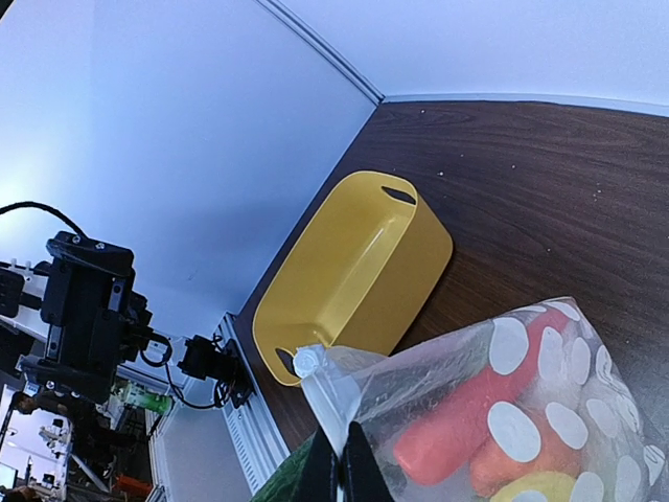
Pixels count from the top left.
**please estimate depth for pixel (x=160, y=146)
Give it in inches.**
around 28.7 in

**please estimate depth for pixel (x=69, y=39)
Give it in inches.**
around 21.1 in

**please estimate depth for pixel (x=592, y=81)
Give it in inches.**
around 15.1 in

**please estimate depth for pixel (x=212, y=82)
Give it in inches.**
around 29.0 in

**please estimate depth for pixel (x=548, y=135)
Give it in inches.**
around 17.4 in

**please estimate depth for pixel (x=90, y=384)
Give it in inches.**
around 7.4 in

**I want to know how far pixel (x=78, y=331) is from pixel (x=69, y=39). Give it in inches.**
around 29.4 in

